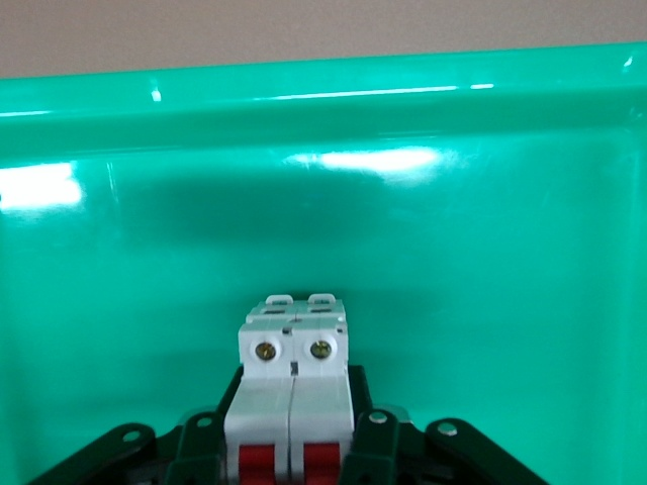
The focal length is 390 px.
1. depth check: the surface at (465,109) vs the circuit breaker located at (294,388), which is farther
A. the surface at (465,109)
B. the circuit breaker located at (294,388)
A.
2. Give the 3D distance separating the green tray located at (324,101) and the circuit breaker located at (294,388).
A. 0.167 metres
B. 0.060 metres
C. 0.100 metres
C.
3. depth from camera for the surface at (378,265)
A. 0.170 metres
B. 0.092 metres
A.
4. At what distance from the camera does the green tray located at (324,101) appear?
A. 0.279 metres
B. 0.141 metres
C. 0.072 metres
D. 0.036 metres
B.
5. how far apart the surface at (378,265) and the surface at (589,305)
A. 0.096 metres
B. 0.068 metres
A.
